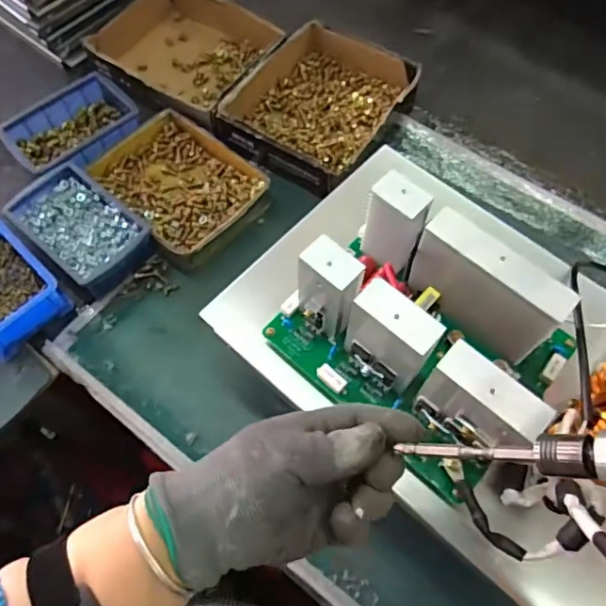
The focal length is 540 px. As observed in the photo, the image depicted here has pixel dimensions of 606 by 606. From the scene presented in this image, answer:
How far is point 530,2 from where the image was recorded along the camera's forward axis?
0.893m

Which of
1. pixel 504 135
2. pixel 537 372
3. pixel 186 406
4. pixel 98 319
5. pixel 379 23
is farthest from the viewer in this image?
pixel 379 23

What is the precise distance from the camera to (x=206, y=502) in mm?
290

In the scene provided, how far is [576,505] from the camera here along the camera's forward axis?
288mm

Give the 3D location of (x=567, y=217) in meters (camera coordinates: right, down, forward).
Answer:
(0.303, -0.098, 0.614)

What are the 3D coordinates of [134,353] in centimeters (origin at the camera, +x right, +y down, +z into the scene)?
(-17.4, 5.2, 55.1)

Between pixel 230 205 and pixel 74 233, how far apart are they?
17.5 cm

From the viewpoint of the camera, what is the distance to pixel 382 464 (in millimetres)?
305

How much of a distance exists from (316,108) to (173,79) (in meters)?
0.202

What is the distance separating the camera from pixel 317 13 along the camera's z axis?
0.927 metres

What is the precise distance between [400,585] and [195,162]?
0.506 meters

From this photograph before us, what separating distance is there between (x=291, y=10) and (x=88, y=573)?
0.924m

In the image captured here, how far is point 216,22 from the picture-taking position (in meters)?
0.774

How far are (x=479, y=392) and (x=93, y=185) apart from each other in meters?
0.491

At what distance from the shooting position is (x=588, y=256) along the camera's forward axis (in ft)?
1.945

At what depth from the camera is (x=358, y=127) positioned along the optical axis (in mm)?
671

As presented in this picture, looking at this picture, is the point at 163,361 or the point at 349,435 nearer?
the point at 349,435

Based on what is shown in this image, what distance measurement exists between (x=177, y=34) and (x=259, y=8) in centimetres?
22.3

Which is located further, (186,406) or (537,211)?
(537,211)

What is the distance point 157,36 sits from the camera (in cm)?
76.0

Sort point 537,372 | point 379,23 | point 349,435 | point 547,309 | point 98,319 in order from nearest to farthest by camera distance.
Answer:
point 349,435 < point 547,309 < point 537,372 < point 98,319 < point 379,23

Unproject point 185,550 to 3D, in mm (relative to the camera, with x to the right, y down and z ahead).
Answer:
(-63, 132, 286)

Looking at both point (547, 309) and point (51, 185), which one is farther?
point (51, 185)
